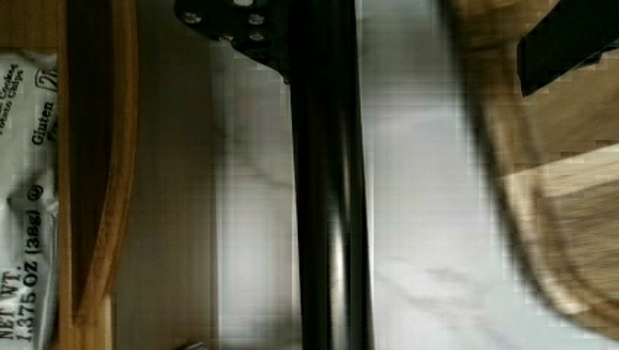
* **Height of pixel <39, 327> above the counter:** 85 millimetres
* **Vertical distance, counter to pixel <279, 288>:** 0 millimetres
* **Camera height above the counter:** 216 millimetres
